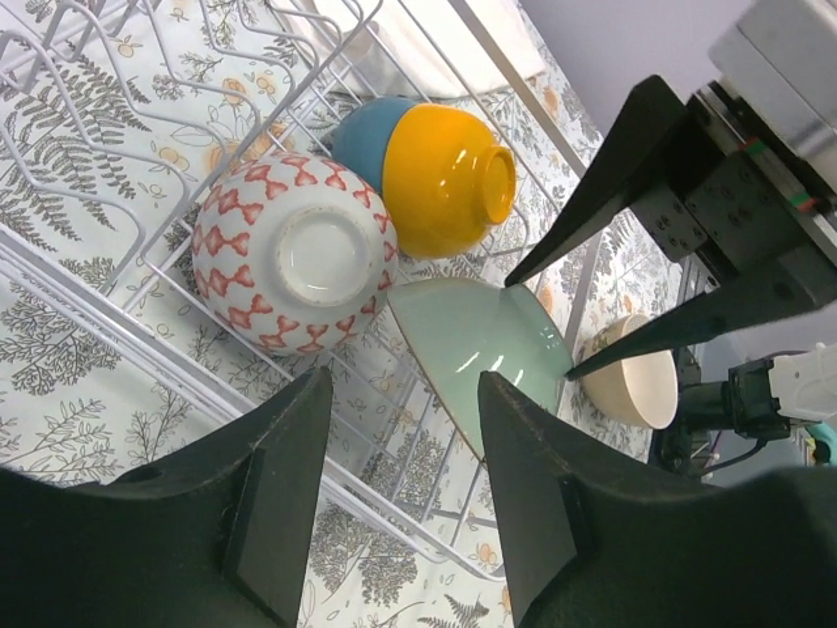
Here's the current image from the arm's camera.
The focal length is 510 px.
Looking at this frame, how far are the fingertips from the rack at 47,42?
A) 282 mm
B) 593 mm
=> A
side-to-side offset of the white bowl at 294,245 from fingertips
A) 53 mm left
B) 53 mm right
=> A
The orange-yellow bowl at 449,177 sideways from the fingers: how far?
A) 26 mm right
B) 26 mm left
=> A
Does the white cloth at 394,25 lie closer than 200 mm to the tips of the claw?
A) No
B) Yes
=> A
In this image, is the pale green bowl at 466,327 less than 200 mm from the tips of the fingers?
A) No
B) Yes
=> B
How far ahead of the fingertips is the white bowl at 294,245, measured along the gripper's pointing direction?
A) 102 mm
B) 155 mm
=> A
